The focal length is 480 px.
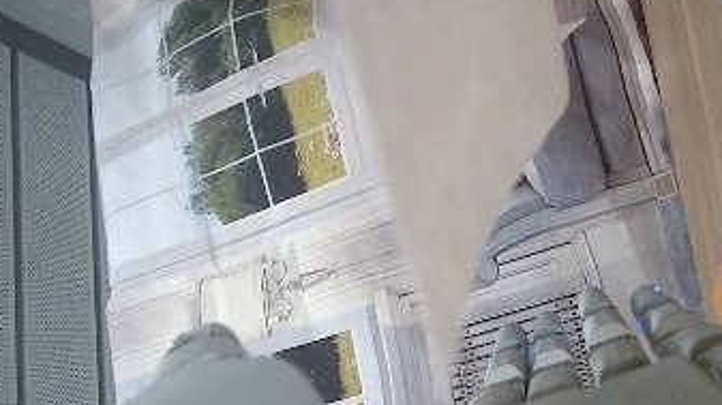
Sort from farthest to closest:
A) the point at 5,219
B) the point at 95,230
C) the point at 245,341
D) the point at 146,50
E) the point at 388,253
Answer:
the point at 95,230 → the point at 5,219 → the point at 146,50 → the point at 245,341 → the point at 388,253

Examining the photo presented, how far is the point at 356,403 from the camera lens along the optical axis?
619 mm

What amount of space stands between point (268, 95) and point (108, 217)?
325 mm

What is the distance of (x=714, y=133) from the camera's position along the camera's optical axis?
347 millimetres

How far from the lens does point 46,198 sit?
151.0 cm

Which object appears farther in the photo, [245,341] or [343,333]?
[245,341]

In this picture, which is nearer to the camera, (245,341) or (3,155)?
(245,341)

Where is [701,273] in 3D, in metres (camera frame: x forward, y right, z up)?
(0.439, 0.362, -0.066)

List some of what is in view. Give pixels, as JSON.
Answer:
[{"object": "paper", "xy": [429, 106]}]

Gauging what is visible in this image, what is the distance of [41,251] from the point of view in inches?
57.56

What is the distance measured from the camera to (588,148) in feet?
1.80

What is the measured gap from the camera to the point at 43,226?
148.5 cm

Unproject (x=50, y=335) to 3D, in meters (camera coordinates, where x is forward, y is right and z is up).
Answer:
(1.416, -0.768, -0.327)

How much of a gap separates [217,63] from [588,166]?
571 millimetres

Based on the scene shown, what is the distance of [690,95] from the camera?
398 mm

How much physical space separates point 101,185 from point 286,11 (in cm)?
39.2

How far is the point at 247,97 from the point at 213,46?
0.11 metres

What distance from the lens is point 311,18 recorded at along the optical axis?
767 mm
